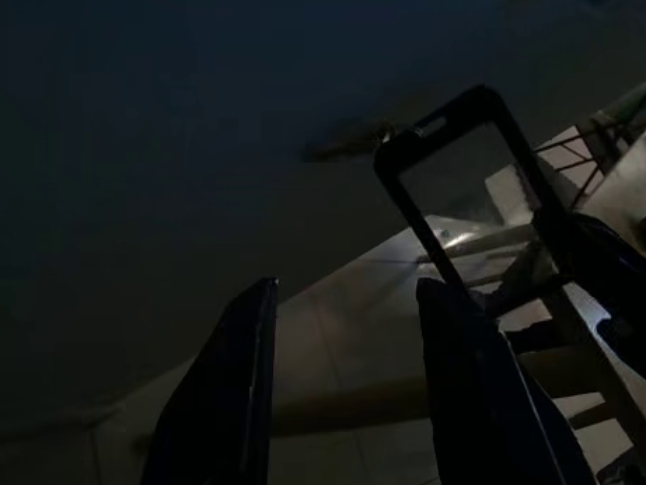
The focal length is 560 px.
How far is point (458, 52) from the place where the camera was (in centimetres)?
24.7

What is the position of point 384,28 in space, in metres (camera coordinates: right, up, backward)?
(0.024, 0.084, -0.219)

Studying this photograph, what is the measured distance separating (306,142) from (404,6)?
0.084 m

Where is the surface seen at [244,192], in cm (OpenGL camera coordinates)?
(-4.2, 2.7, -29.8)

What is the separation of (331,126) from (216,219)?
0.091 meters

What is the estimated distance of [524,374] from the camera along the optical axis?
80mm

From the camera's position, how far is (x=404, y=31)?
223 mm

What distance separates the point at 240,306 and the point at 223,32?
0.128 meters

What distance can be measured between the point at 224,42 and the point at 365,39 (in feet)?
0.190

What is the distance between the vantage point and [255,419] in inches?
2.91

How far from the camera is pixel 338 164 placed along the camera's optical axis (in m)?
0.303

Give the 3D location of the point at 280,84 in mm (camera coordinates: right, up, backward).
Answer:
(-17, 65, -229)

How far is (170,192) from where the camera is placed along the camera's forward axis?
0.275m

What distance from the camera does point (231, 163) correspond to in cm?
27.0

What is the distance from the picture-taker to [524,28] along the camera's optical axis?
0.248 m

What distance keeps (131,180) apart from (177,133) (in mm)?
37

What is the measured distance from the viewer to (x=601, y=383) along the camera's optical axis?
443 millimetres

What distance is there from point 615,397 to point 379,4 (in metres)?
0.370
